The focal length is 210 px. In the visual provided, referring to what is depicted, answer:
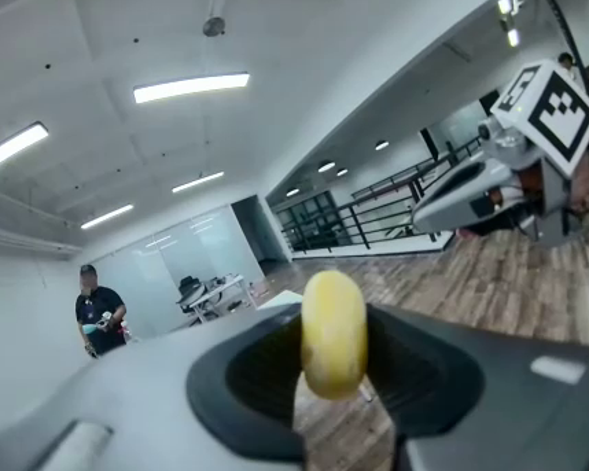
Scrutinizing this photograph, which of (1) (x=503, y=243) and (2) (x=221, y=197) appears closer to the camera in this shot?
(1) (x=503, y=243)

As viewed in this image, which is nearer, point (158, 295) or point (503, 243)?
point (503, 243)

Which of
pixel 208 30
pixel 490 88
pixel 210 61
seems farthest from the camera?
pixel 490 88

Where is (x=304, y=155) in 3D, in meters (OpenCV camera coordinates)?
(0.155, -1.470, 3.630)

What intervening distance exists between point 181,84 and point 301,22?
1.840 metres

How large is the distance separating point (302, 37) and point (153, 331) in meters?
6.784

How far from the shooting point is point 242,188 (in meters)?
5.915

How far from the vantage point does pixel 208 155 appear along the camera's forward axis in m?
5.067

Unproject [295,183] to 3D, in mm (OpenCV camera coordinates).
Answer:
(23, -1616, 6273)

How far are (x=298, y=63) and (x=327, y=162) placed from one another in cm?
353.8

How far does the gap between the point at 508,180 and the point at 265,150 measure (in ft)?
17.169

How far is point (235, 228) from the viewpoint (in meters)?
5.822

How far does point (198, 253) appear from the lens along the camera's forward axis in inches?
210.12

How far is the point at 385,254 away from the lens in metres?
2.975

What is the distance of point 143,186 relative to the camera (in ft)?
15.674

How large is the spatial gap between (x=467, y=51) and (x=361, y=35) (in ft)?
16.862

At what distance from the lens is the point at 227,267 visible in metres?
5.574

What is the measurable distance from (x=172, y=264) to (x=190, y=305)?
3.067 meters

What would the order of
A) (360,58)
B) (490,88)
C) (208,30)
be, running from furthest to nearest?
(490,88) > (360,58) > (208,30)

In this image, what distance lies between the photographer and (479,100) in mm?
5015

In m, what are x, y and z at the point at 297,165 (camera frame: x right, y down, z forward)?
(0.035, -1.408, 4.006)

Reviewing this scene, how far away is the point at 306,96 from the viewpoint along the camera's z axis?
2.851 metres

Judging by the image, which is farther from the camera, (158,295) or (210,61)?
(158,295)
